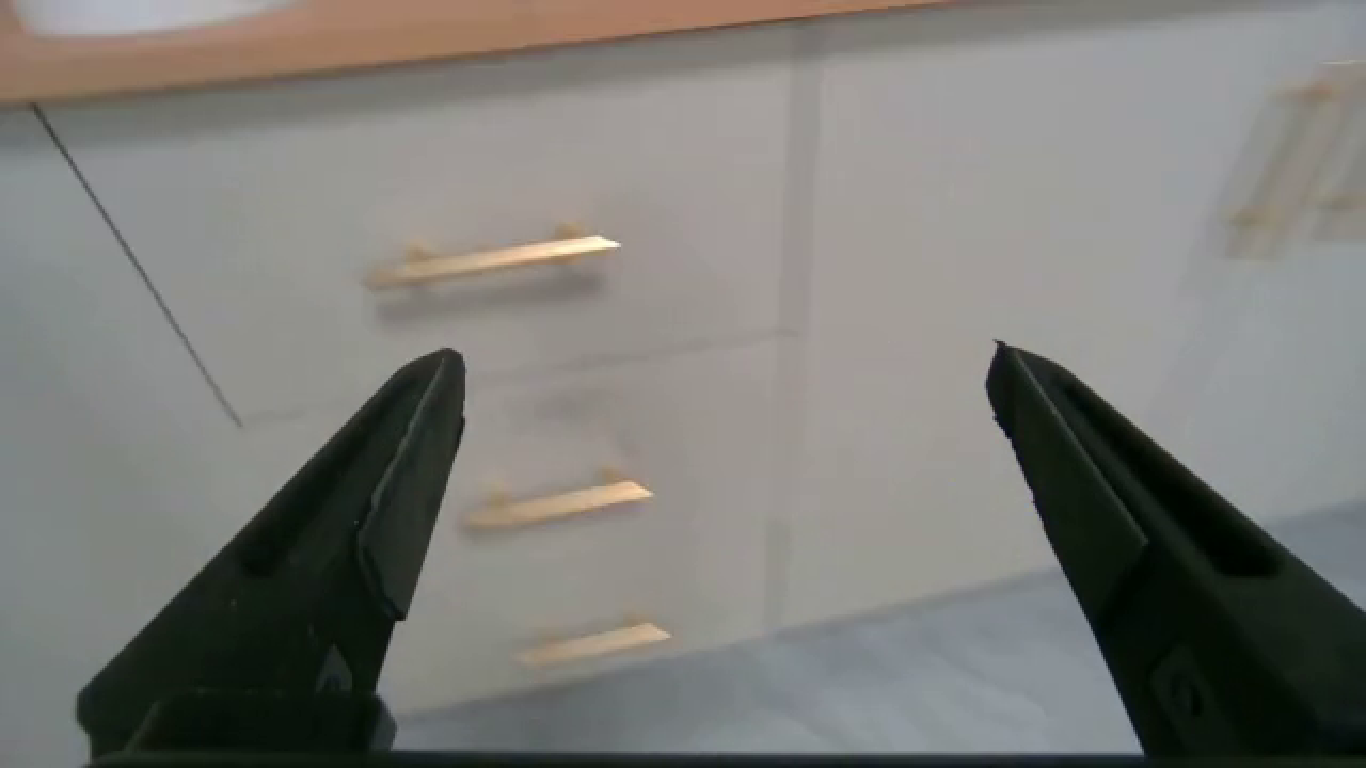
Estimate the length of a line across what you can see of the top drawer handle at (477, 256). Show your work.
Real size: about 14.2 cm
Opposite edges: (370, 274), (604, 237)
Size in pixels = sqrt((604 - 370)^2 + (274 - 237)^2) = 237 px
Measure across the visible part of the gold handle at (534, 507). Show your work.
Real size: about 14.6 cm
Opposite edges: (467, 516), (649, 492)
Size in pixels = sqrt((649 - 467)^2 + (516 - 492)^2) = 184 px
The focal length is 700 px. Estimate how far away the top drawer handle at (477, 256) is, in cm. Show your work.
Depth = focal length * real size / size in pixels = 700 * 14.2 / 237 = 41.9 cm
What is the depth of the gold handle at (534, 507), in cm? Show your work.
Depth = focal length * real size / size in pixels = 700 * 14.6 / 184 = 55.5 cm
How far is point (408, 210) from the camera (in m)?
0.40
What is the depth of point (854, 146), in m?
0.43
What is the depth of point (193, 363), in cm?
42.6
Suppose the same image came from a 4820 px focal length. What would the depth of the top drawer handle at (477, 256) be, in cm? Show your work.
Depth = focal length * real size / size in pixels = 4820 * 14.2 / 237 = 288.8 cm
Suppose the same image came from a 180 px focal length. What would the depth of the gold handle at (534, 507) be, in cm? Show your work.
Depth = focal length * real size / size in pixels = 180 * 14.6 / 184 = 14.3 cm
